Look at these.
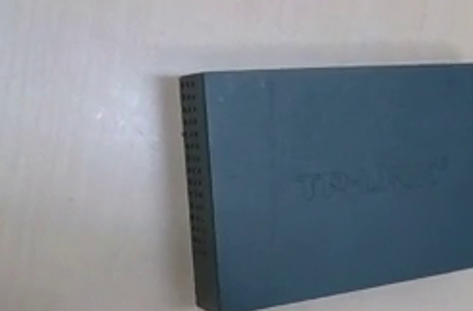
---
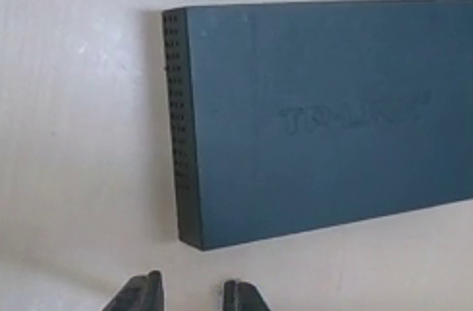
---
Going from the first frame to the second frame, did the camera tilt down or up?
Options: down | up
down
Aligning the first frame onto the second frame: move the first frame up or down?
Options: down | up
up
